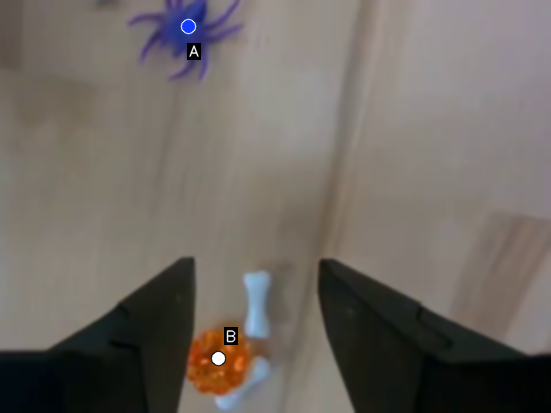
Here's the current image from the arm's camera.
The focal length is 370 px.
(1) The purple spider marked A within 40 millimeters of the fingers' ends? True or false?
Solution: False
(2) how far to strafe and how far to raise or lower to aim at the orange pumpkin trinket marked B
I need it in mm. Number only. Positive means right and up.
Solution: [-12, -40]
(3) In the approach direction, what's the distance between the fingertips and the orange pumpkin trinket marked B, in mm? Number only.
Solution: 11
